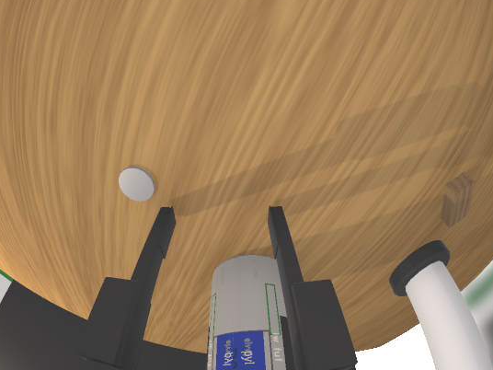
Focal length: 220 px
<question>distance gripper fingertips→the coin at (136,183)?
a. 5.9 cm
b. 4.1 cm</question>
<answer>a.</answer>
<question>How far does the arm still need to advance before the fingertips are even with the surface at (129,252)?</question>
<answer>0.7 cm</answer>
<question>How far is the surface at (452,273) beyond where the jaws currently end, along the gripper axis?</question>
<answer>0.7 cm</answer>
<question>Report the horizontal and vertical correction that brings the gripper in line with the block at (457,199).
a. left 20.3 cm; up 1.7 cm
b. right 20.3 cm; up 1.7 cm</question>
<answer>b.</answer>
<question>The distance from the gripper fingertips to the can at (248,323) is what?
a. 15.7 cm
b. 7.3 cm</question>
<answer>b.</answer>
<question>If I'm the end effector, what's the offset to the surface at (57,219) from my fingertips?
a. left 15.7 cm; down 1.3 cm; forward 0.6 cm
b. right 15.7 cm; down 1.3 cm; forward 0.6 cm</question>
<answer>a.</answer>
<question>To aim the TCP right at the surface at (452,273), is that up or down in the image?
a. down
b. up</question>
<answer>a.</answer>
